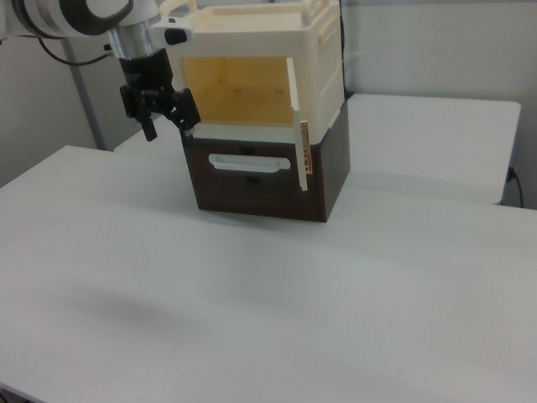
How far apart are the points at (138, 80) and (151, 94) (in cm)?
4.4
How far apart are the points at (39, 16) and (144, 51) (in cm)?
15.2
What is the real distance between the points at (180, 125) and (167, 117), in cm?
2.6
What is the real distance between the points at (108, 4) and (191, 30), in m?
0.14
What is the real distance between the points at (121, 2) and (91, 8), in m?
0.05
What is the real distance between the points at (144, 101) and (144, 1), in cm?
16.3
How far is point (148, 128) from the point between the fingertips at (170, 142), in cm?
5.0
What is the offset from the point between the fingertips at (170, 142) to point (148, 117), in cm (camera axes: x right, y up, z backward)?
-4.1, 4.4, -0.4
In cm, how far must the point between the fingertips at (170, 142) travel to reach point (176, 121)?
7.1
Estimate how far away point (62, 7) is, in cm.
64.6
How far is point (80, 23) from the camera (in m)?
0.66
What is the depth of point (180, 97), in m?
0.81
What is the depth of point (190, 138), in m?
0.86
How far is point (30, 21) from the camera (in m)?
0.69
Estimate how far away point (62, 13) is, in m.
0.65
